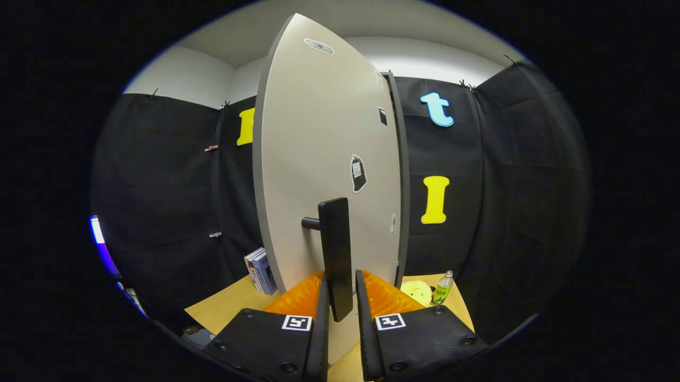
Prompt: If I'm looking through this camera, how far away is the surface at (456, 253)? Measure in cm.
Response: It's 92.3 centimetres away.

Prompt: distance camera the surface at (459, 161)
Measure in cm.
Response: Estimated at 83.6 centimetres.

Prompt: Pick the nearer of the surface at (440, 283) and the surface at (475, 174).
Response: Looks like the surface at (440, 283).

Prompt: Give me the depth of the surface at (222, 217). Measure in cm.
Response: 96.2 centimetres or so.

Prompt: How far away from the viewer does the surface at (227, 175) sit? Measure in cm.
Response: It's roughly 94.1 centimetres from the lens.

Prompt: Say the depth of the surface at (445, 210). Measure in cm.
Response: 89.5 centimetres.

